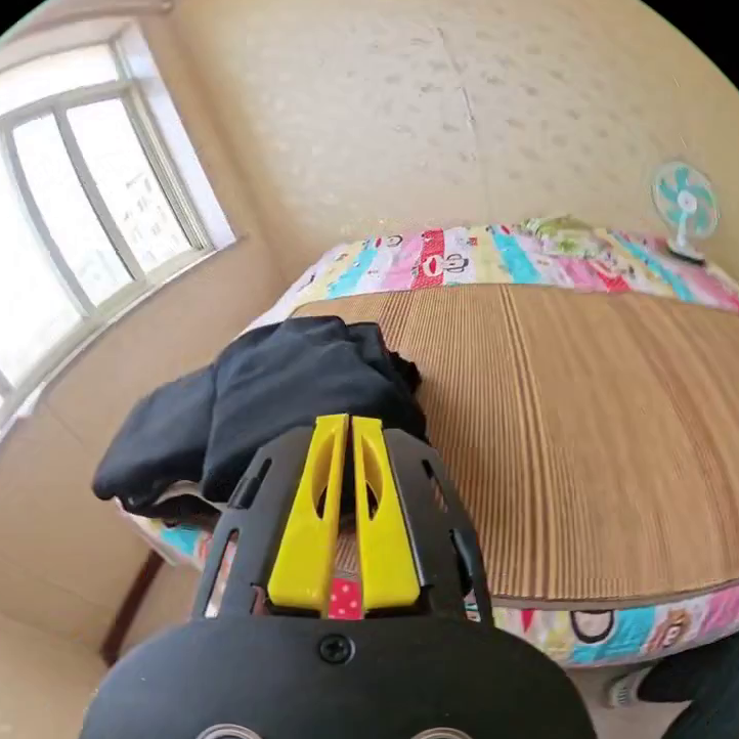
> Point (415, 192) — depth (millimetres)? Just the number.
1578
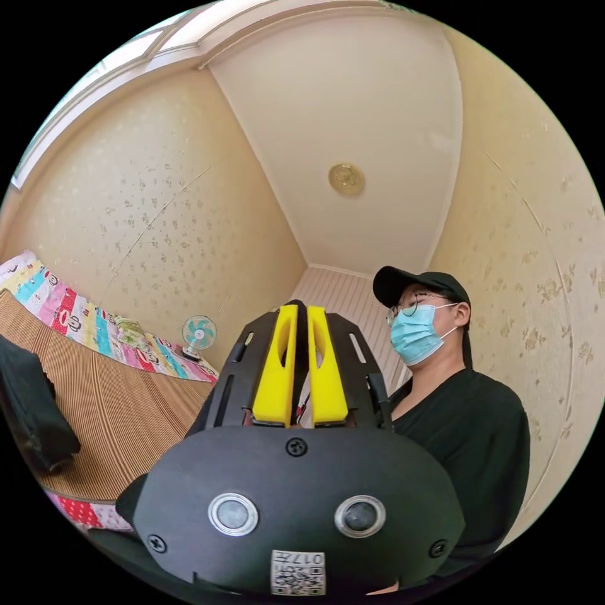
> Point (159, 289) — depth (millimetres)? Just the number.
1517
